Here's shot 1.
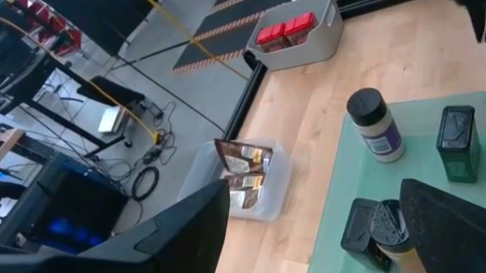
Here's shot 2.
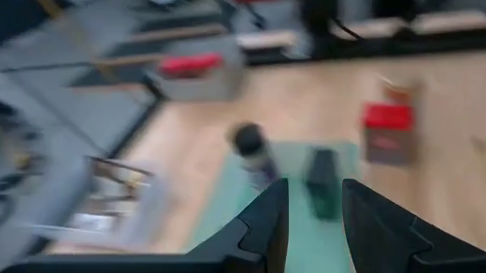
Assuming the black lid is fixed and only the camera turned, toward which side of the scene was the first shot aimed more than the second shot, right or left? left
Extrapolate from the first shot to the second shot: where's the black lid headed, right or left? left
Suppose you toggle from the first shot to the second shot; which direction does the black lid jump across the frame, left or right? left
